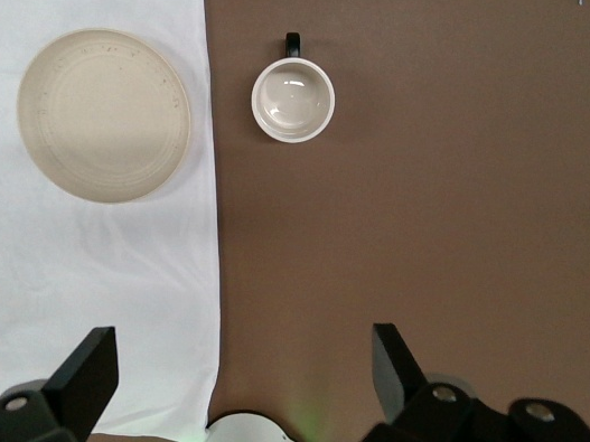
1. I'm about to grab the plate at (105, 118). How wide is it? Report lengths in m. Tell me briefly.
The plate at (105, 118) is approximately 0.225 m in width.
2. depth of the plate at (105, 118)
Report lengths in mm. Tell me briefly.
The distance between the lens and the plate at (105, 118) is 577 mm.
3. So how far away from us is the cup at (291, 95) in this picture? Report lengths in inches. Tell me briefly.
The z-distance from the camera to the cup at (291, 95) is 22.5 in.
